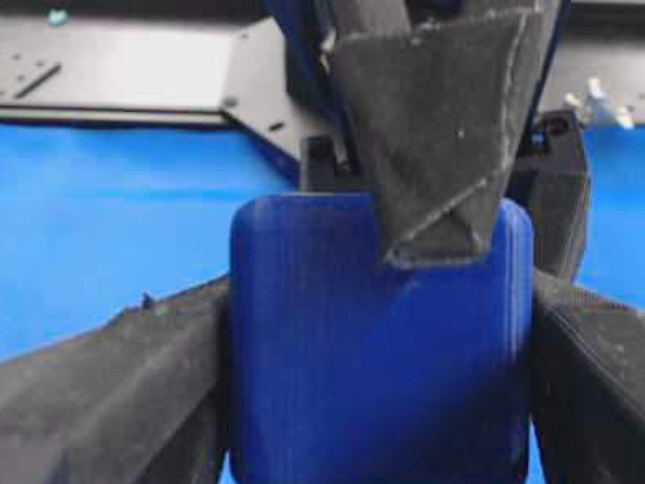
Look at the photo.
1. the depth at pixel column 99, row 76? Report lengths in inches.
Around 28.1 inches.
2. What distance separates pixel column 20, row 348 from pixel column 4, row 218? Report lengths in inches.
Around 4.1 inches.
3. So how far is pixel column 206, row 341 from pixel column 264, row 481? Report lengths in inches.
Around 0.9 inches.
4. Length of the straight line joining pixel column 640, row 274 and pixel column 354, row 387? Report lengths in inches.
Around 17.4 inches.
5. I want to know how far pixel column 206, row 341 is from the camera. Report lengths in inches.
Around 5.7 inches.
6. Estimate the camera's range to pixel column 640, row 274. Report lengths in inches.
Around 22.0 inches.
